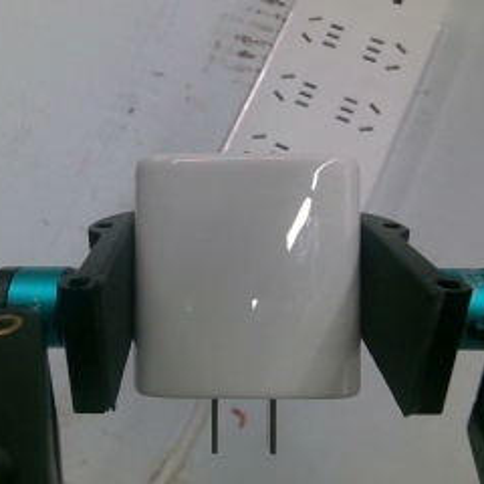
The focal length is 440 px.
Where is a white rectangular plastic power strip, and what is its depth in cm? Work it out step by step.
Position in the image: (341, 77)
Endpoints: (272, 49), (406, 106)
Size in pixels = sqrt((406 - 272)^2 + (106 - 49)^2) = 146 px
True size: about 8.5 cm
Distance from the camera = focal length * true size / size in pixels = 440 * 8.5 / 146 = 25.6 cm
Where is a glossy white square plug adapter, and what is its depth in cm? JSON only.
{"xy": [247, 293], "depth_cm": 9.4}
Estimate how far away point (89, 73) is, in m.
0.306
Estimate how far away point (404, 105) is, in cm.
25.0
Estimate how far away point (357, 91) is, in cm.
25.4
